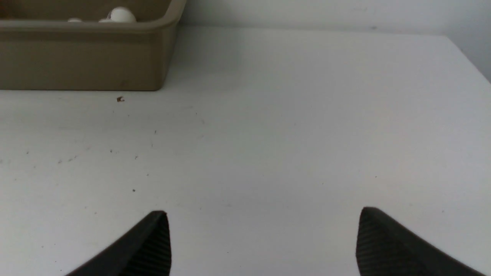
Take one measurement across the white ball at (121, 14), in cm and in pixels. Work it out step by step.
Physical span ~ 3.0 cm
Endpoints: (110, 14), (133, 15)
Span in the image = sqrt((133 - 110)**2 + (15 - 14)**2) = 23 px
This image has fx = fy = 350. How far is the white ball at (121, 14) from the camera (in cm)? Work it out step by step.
Depth = focal length * physical span / span in the image = 350 * 3.0 / 23 = 45.7 cm
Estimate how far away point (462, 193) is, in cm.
31.7
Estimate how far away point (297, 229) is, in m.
0.279
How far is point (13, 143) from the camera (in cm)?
33.4
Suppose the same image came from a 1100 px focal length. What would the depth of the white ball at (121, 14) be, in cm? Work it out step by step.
Depth = focal length * physical span / span in the image = 1100 * 3.0 / 23 = 143.5 cm
